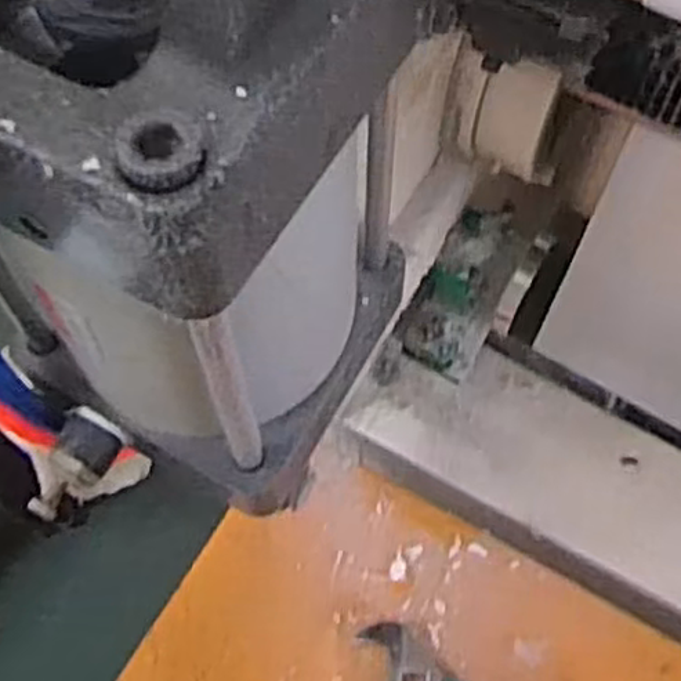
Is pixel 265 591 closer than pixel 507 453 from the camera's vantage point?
Yes

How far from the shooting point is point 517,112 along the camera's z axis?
66.0 centimetres

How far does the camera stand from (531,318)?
0.814 metres

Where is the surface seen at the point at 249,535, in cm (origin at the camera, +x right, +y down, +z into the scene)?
(-7.4, 15.7, 80.7)

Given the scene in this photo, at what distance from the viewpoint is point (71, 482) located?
1.372ft

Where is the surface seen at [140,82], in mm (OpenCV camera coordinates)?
(-47, -62, 217)

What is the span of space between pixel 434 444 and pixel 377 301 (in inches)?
19.14

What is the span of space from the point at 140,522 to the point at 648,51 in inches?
34.86

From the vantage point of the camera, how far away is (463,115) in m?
0.682

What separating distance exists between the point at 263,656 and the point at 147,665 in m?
0.089

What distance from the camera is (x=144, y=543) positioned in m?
1.162

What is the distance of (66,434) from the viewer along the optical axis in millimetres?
426

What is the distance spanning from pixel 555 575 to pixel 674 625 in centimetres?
9.9

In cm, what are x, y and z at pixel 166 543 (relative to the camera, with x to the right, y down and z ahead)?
(-20.5, 23.7, 117.3)

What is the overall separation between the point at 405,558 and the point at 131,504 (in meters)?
0.453

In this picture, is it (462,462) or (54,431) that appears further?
(462,462)

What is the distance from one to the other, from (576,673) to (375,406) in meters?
0.292

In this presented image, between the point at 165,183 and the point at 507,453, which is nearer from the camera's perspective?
the point at 165,183

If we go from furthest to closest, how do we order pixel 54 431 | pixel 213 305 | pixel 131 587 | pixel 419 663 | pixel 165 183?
pixel 131 587, pixel 419 663, pixel 54 431, pixel 213 305, pixel 165 183

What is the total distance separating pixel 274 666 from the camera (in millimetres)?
771

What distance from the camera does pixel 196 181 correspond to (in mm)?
203

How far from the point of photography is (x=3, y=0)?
24.9 cm

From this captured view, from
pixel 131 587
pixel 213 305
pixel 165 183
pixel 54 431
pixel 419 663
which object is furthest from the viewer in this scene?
pixel 131 587
